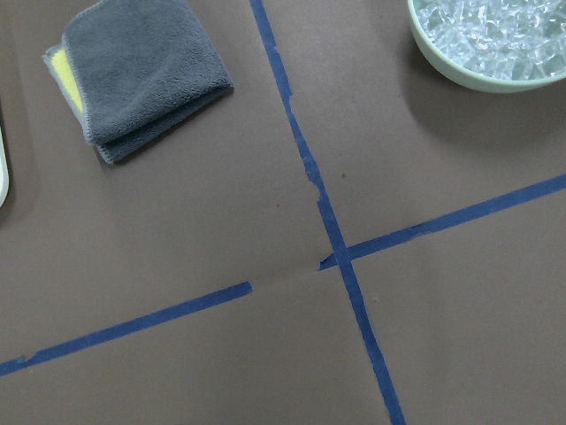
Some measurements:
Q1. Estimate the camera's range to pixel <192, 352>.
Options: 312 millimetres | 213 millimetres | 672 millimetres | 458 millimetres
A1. 312 millimetres

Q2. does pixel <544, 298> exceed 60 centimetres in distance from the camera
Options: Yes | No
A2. No

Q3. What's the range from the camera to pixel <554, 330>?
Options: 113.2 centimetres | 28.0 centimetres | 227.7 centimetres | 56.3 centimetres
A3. 28.0 centimetres

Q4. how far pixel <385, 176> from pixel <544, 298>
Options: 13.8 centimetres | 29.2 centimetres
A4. 13.8 centimetres

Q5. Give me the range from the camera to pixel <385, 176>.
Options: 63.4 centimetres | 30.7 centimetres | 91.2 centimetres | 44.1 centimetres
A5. 30.7 centimetres

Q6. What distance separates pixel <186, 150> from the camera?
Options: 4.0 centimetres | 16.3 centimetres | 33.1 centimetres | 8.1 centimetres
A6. 33.1 centimetres

